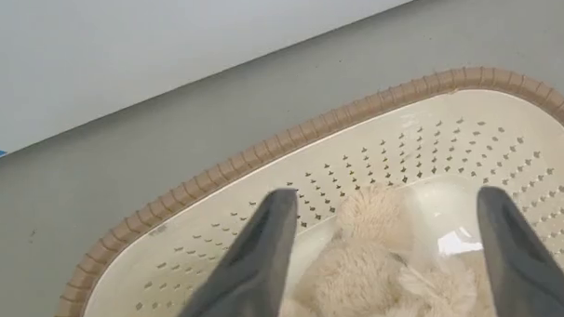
Question: how much farther is the surface at (117, 156) compared to the surface at (537, 291)
Answer: 38.0 centimetres

Question: Need the farther of the basket located at (402, 94) and the surface at (52, 164) from the camera.
Answer: The surface at (52, 164)

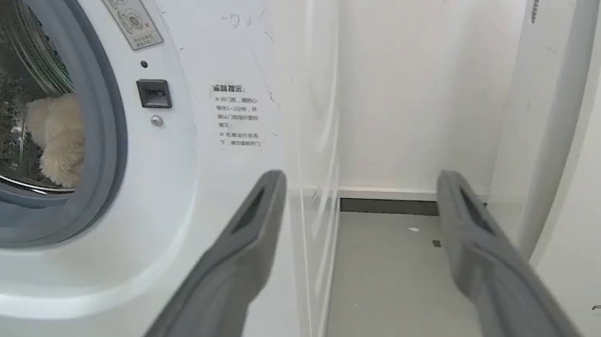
Question: Need the farther of the toy located at (59, 140) and the surface at (330, 88) from the camera.
Answer: The surface at (330, 88)

